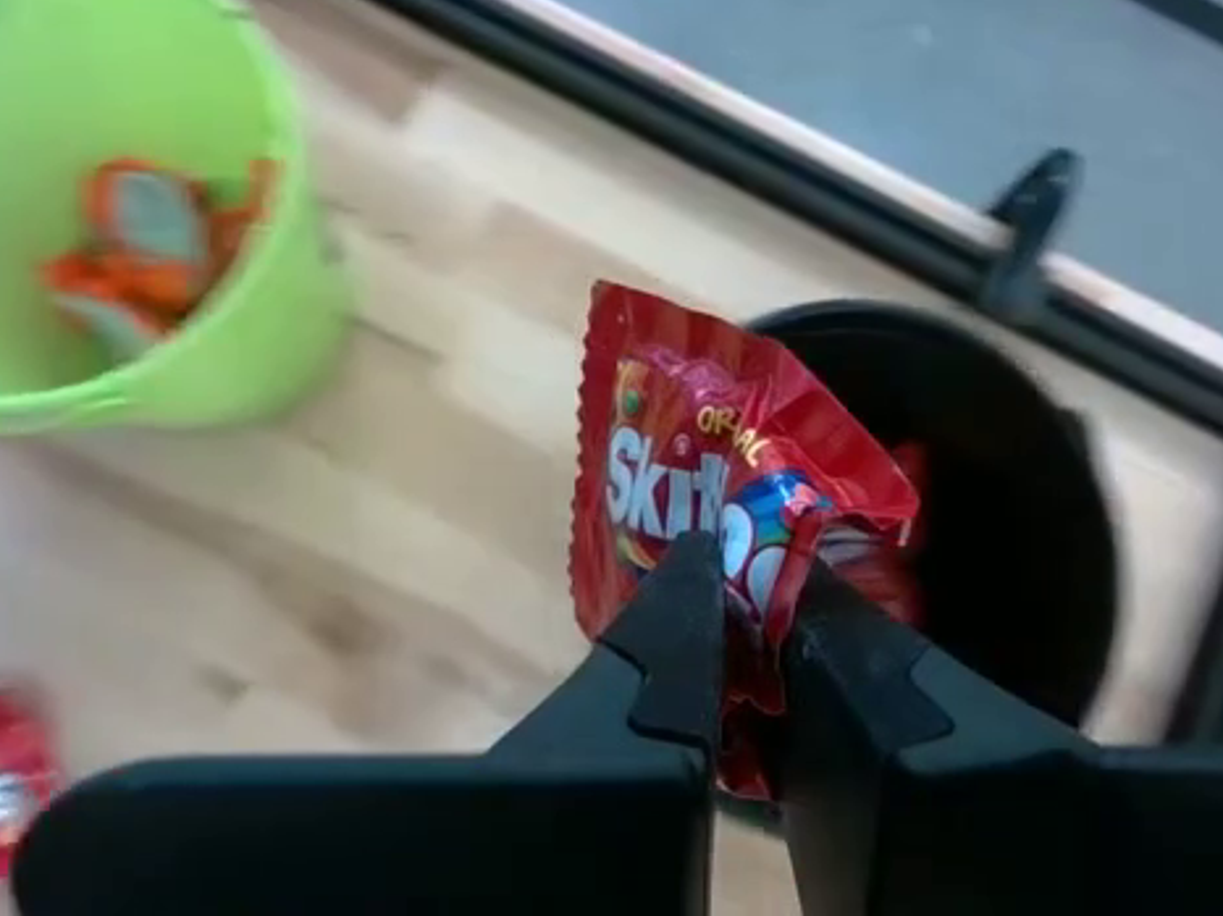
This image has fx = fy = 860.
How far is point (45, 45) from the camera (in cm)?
28.0
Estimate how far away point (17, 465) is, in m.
0.333
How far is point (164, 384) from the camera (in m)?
0.243
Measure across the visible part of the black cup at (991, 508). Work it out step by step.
Real size ≈ 12.2 cm
Edges: (875, 305), (1096, 692)
Size in pixels = √((1096 - 875)² + (692 - 305)²) = 446 px
